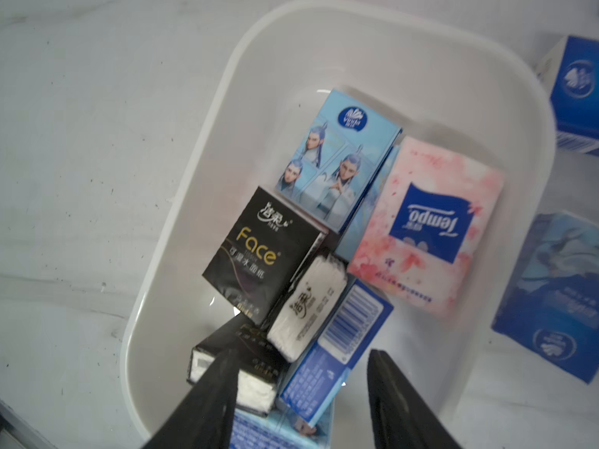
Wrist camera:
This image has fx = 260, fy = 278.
> How far in the gripper's pointing direction does the barcode seen at [338, 338] lie beyond the fingertips? Roughly is fine. Spell it out.
thirty-one millimetres
> How far left or right should I steer the arm to line up with the white storage box seen at [382, 42]? Roughly is fine. Spell it out.
right forty-two millimetres
> Measure the gap from the fingertips to the light blue packet seen at [336, 157]. Roughly is fine. Spell it out.
one hundred ten millimetres
